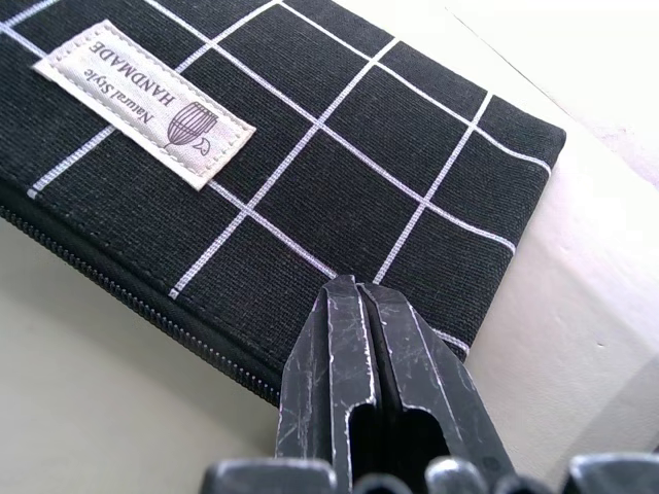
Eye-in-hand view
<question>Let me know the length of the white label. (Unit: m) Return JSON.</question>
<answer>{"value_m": 0.058}</answer>
